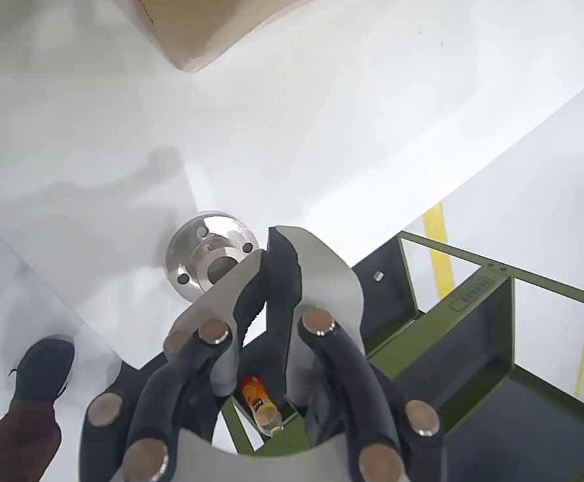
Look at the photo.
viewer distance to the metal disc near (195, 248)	17.3 cm
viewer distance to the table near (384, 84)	21.5 cm
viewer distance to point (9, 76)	12.5 cm
